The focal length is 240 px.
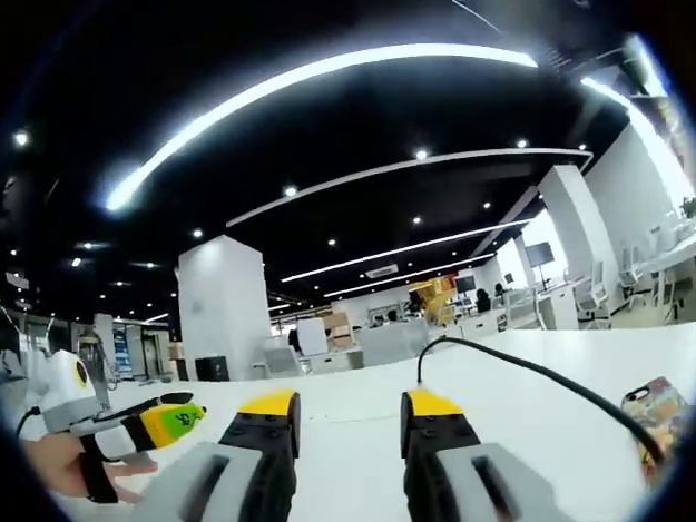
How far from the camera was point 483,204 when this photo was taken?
429.0 centimetres

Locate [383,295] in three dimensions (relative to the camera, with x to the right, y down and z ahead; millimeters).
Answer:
(864, 834, 5608)

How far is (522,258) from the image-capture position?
5350 millimetres

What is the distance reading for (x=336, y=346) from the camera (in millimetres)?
2942

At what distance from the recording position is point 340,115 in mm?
2158

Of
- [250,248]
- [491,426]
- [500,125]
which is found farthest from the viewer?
[250,248]

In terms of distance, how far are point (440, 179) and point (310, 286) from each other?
390.0 centimetres

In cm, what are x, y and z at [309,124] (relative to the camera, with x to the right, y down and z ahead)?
(-41.4, -148.2, 219.7)

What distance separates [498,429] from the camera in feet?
0.63

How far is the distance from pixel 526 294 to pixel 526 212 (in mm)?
4097

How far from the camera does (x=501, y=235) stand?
18.050ft

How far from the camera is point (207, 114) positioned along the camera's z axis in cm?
125.9

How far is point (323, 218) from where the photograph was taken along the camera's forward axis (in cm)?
403.4

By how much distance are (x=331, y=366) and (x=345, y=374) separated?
1467mm

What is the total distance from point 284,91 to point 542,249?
13.872 feet

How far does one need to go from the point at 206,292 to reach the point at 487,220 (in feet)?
19.71

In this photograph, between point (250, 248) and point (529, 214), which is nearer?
point (250, 248)

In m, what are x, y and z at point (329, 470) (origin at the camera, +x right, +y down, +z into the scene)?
(-0.024, 0.256, 0.203)

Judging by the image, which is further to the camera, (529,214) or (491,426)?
(529,214)

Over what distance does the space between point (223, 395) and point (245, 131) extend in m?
2.40

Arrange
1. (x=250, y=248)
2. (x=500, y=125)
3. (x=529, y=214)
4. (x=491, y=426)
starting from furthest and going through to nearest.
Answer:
1. (x=529, y=214)
2. (x=250, y=248)
3. (x=500, y=125)
4. (x=491, y=426)

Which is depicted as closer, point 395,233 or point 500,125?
point 500,125

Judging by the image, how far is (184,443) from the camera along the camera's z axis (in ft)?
0.83
